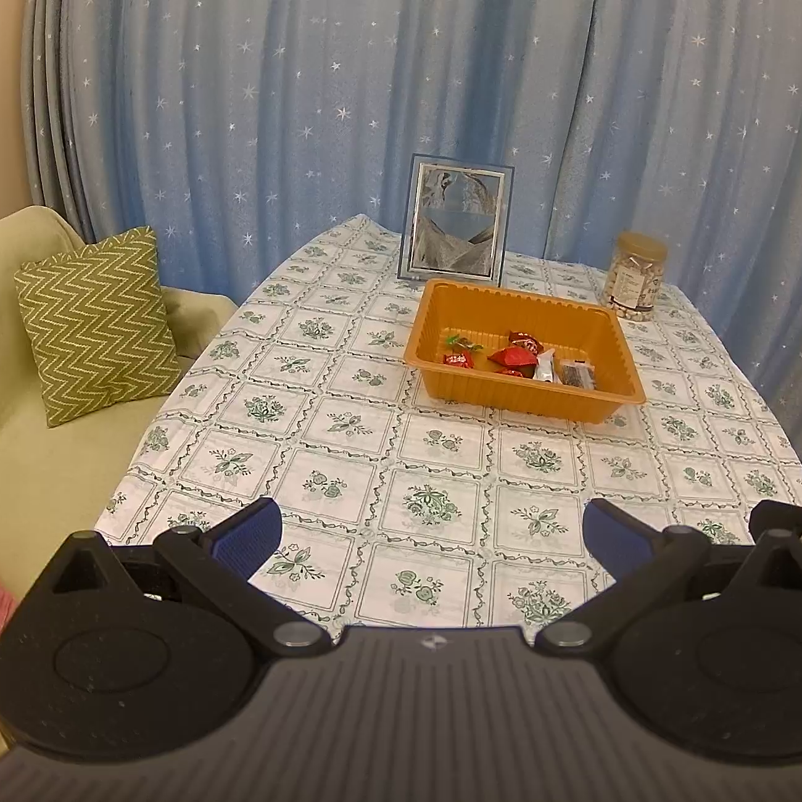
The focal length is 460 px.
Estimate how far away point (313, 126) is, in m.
0.887
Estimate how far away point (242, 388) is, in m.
0.512
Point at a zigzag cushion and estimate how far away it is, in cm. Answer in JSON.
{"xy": [93, 313], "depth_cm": 81.6}
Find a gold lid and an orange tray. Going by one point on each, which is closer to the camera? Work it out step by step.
Gold lid: at (635, 243), depth ≈ 71.7 cm
Orange tray: at (587, 332), depth ≈ 64.1 cm
Depths: 64.1 < 71.7
Closer: orange tray
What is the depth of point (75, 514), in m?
0.682
